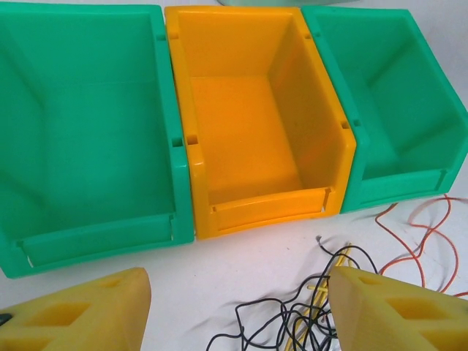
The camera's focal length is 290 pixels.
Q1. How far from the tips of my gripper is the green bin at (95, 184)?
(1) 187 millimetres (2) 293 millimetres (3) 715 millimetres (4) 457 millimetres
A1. 1

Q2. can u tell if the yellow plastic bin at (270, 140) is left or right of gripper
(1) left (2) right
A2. 2

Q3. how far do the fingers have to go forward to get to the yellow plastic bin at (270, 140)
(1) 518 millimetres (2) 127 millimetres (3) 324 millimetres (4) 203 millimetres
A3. 4

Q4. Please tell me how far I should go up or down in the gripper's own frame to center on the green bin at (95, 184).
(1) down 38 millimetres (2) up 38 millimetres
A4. 1

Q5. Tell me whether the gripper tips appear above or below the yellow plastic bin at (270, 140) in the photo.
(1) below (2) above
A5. 1

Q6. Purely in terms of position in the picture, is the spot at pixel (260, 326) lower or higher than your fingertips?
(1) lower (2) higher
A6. 1

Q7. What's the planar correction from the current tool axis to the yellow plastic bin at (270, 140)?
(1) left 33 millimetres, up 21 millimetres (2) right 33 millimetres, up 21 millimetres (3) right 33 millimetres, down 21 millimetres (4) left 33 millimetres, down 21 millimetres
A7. 3

